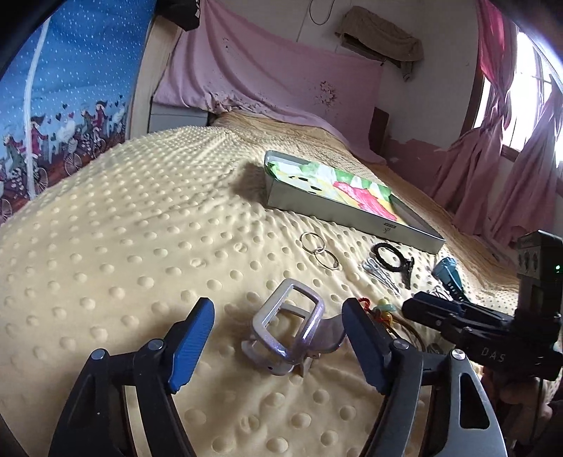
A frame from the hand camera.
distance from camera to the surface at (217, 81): 1.100 m.
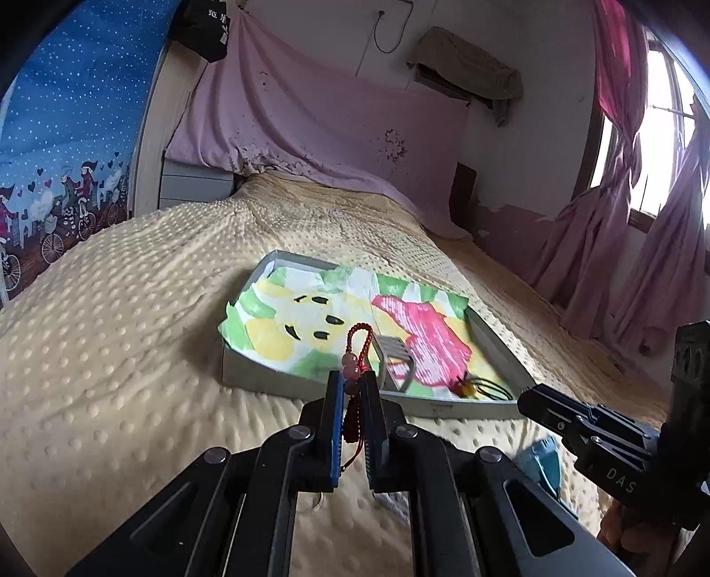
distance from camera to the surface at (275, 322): 0.276 m.
